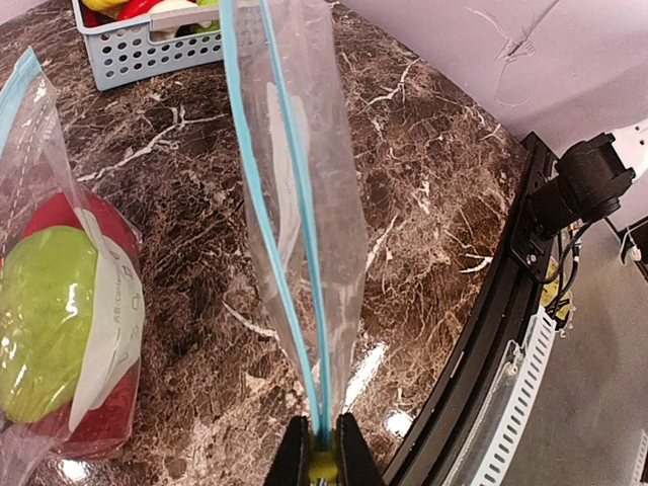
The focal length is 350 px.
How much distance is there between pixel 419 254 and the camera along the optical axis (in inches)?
12.64

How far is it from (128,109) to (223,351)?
0.801 feet

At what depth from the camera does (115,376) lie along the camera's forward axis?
127mm

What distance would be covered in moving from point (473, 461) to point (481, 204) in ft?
0.933

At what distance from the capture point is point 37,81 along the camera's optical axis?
0.118 meters

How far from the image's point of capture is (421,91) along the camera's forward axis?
0.445m

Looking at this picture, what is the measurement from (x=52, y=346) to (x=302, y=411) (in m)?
0.178

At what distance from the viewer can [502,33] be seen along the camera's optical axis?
44.2 centimetres

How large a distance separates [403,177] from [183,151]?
0.729 ft

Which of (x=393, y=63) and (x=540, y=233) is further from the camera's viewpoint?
(x=393, y=63)

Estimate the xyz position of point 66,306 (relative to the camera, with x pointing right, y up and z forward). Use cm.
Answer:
(-9.2, -2.3, 10.4)

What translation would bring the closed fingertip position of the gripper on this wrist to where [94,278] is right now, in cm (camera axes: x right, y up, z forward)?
(-8.7, 4.1, 2.2)

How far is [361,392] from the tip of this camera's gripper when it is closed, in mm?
172

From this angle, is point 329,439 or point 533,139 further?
point 533,139

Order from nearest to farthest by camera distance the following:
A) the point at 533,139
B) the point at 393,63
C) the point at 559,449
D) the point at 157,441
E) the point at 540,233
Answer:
the point at 157,441 < the point at 559,449 < the point at 540,233 < the point at 393,63 < the point at 533,139

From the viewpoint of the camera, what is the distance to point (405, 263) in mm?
312

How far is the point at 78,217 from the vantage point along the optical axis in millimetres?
125

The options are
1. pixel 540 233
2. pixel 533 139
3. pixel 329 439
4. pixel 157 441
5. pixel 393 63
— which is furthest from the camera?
pixel 533 139

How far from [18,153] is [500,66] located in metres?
0.642

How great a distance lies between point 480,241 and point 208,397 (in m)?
0.313

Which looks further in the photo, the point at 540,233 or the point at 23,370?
the point at 540,233

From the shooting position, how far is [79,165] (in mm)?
250

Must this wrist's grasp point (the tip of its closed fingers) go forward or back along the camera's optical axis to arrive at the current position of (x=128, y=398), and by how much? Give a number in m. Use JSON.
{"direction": "forward", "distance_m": 0.051}

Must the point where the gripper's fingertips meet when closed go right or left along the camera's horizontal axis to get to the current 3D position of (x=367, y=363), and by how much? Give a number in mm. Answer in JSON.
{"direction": "right", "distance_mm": 38}

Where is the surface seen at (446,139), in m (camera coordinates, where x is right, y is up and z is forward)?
(0.169, 0.136, 0.414)

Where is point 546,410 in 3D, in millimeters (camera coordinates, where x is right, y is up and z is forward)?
(253, -182, 293)

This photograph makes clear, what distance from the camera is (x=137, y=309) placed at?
0.445 ft
